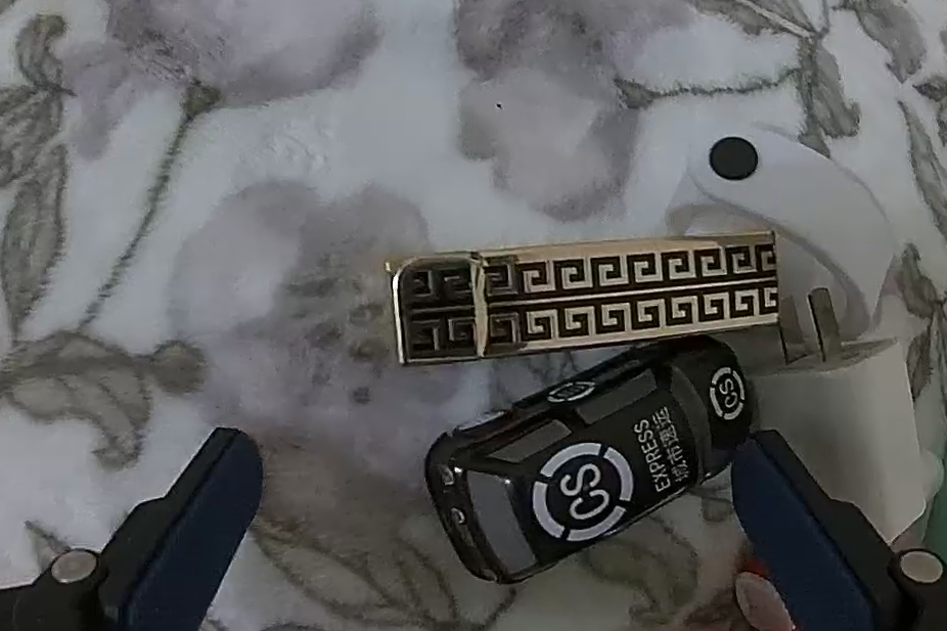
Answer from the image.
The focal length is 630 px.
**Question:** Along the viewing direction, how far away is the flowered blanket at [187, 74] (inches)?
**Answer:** 4.8

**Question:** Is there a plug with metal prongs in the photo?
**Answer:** Yes, there is a plug with two metal prongs on the right side.

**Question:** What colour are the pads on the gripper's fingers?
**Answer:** The pads on the gripper's fingers are dark blue.

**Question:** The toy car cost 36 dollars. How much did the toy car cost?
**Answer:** The toy car cost 36 dollars.

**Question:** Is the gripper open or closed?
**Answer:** It is open.

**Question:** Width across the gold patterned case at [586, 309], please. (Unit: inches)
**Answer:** 0.8

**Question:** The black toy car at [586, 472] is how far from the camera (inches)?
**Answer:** 4.2

